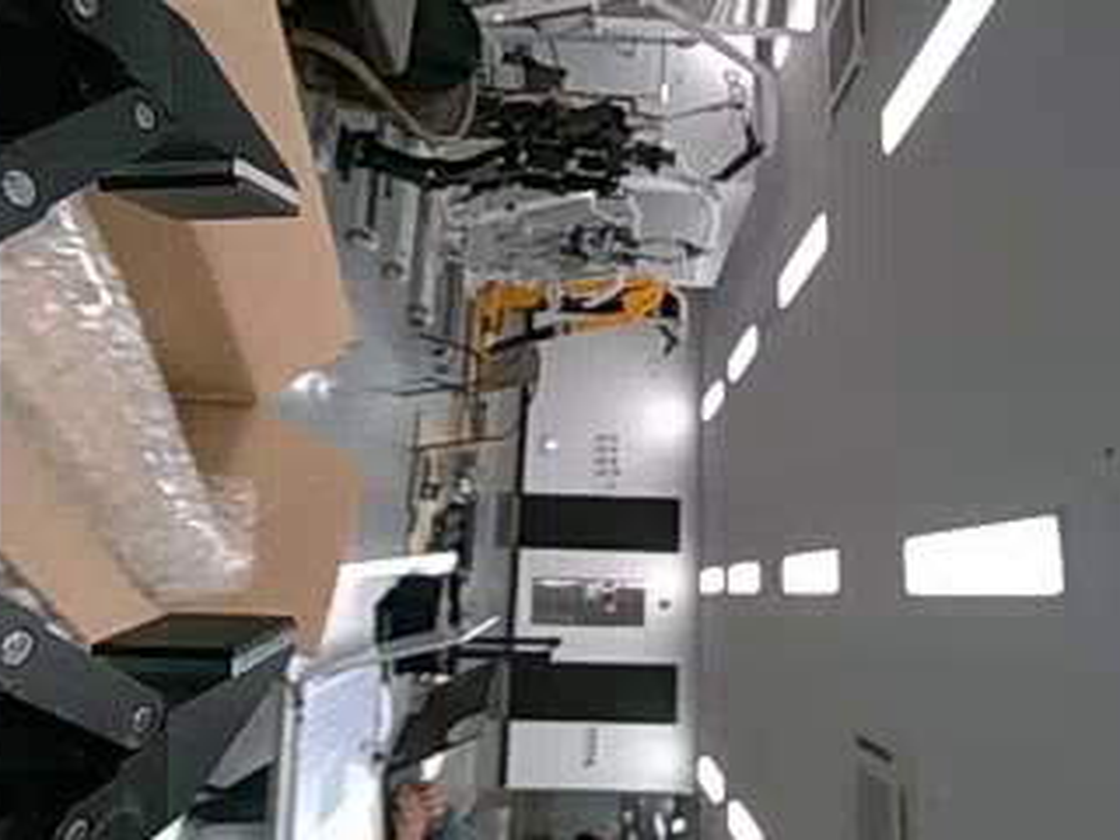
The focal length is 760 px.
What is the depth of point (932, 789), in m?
3.520
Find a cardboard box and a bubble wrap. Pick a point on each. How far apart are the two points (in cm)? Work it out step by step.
Cardboard box: at (236, 281), depth ≈ 37.5 cm
Bubble wrap: at (85, 397), depth ≈ 24.8 cm
Offset across the image ≈ 6.3 cm
Depth offset = 37.5 - 24.8 = 12.7 cm
Total distance = √(offset across the image² + depth offset²) = √(6.3² + 12.7²) = 14.2 cm
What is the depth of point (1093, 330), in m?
2.549
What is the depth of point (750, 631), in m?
7.082
